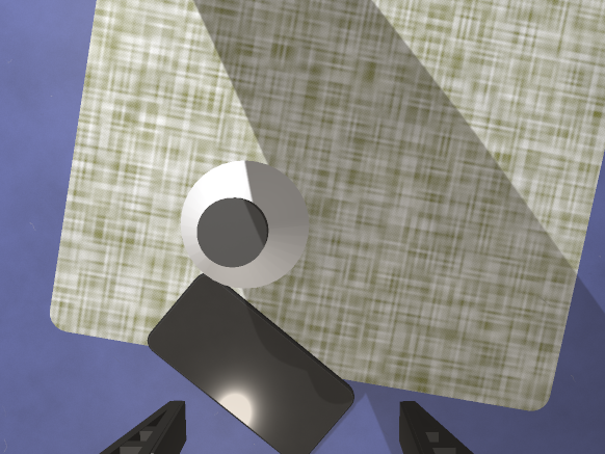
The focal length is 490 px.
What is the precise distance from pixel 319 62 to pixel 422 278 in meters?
0.188

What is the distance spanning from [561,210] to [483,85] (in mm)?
117

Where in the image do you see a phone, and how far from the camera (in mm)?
(251, 368), 382 mm

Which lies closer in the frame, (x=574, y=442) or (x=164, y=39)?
(x=164, y=39)

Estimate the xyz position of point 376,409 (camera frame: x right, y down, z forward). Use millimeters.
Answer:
(61, 149, 394)

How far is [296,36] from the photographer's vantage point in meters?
0.374

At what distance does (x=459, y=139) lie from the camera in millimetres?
380

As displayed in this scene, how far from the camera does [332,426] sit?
387 mm

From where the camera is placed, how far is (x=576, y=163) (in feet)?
1.256

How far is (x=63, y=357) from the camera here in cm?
38.8

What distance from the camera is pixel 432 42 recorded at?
1.231 ft

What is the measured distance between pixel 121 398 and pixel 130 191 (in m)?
0.166

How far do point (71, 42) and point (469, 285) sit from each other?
1.192 feet

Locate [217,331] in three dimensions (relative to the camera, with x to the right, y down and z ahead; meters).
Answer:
(-0.066, 0.082, 0.380)

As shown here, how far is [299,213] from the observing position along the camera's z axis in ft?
0.834

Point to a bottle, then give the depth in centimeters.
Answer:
(244, 224), 20.8 centimeters

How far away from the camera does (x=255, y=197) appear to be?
23.2 cm
